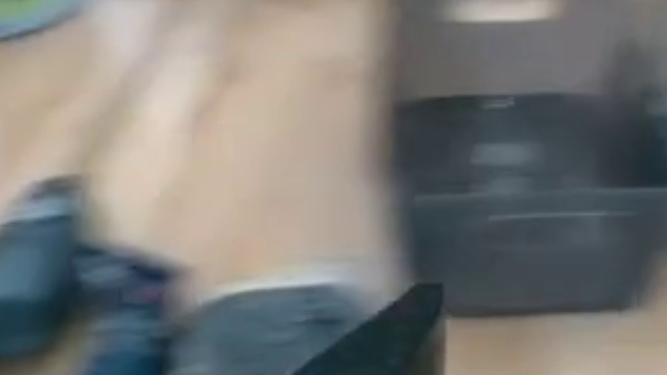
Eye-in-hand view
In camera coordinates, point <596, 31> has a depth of 17 inches.
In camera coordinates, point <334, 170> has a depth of 17 inches.
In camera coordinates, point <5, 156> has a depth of 18 inches.
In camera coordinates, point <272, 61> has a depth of 20 inches.
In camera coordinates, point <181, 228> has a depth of 16 inches.
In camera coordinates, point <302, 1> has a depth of 23 inches.
